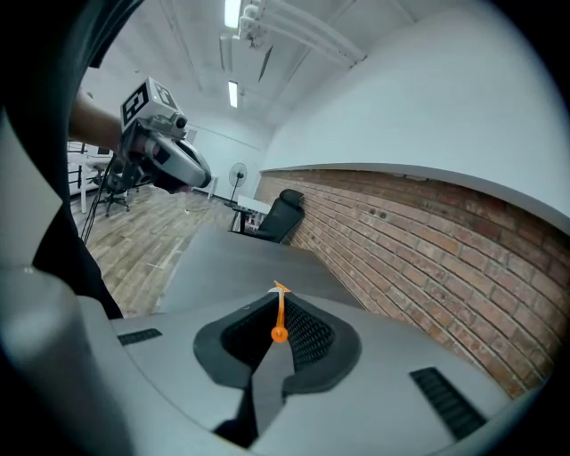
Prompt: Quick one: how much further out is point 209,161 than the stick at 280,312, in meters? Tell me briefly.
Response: 3.203 m more distance.

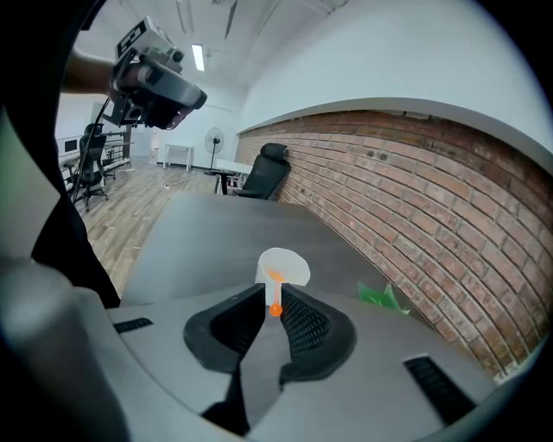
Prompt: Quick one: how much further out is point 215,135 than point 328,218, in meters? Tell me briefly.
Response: 2.122 m more distance.

